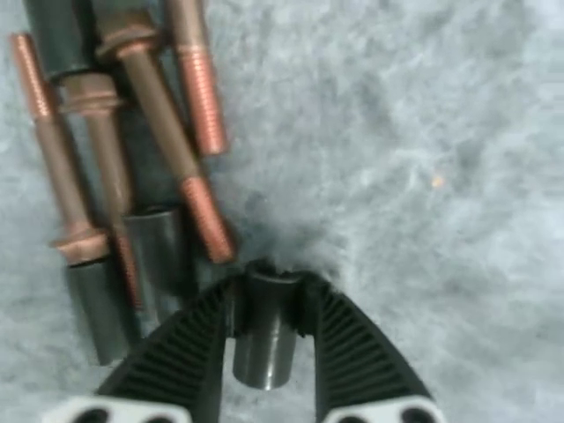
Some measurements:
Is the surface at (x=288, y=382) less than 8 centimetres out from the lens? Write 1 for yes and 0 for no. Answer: 0
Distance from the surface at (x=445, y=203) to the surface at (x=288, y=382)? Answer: Between the surface at (x=288, y=382) and the surface at (x=445, y=203), the distance is 7.5 centimetres.
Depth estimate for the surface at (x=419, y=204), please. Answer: Seen from the camera, the surface at (x=419, y=204) lies at a depth of 10.6 centimetres.
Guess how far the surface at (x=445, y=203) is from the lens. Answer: Along the camera's viewing axis, the surface at (x=445, y=203) is 10.4 centimetres out.
